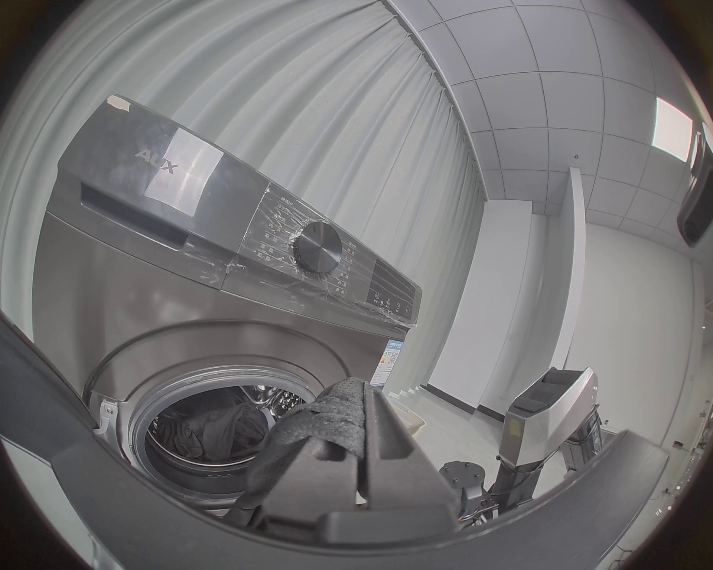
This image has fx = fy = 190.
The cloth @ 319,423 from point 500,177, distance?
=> 127.6 inches.
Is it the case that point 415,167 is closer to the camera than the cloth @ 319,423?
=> No.
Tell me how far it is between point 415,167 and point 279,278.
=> 54.3 inches.
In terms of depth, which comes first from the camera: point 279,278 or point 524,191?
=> Point 279,278.
